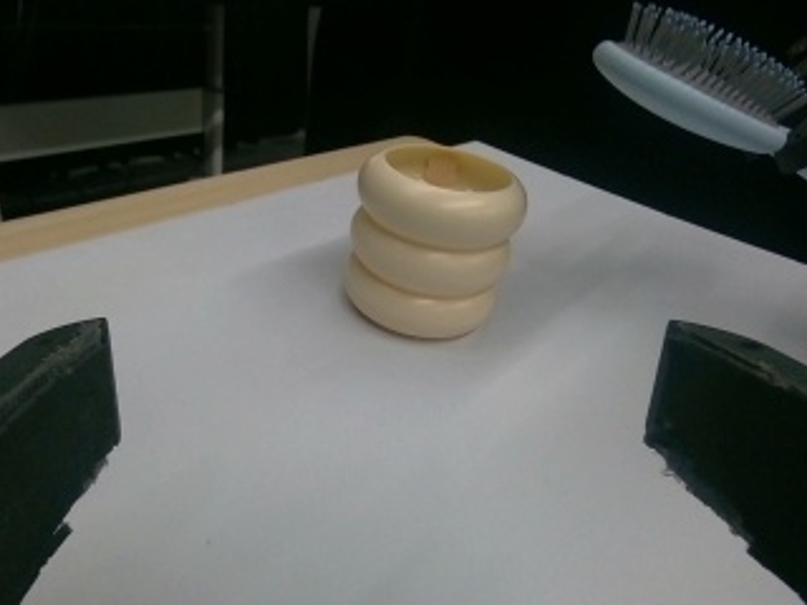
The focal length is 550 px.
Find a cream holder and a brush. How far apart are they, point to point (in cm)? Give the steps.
Cream holder: at (437, 218), depth ≈ 30.0 cm
Brush: at (692, 71), depth ≈ 27.0 cm
Difference in the image plane ≈ 13.9 cm
Depth difference = 30.0 - 27.0 = 3.0 cm
Distance = sqrt(difference in the image plane^2 + depth difference^2) = sqrt(13.9^2 + 3.0^2) = 14.2 cm
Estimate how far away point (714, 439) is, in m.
0.078
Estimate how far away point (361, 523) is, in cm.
24.0
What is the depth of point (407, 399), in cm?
30.7
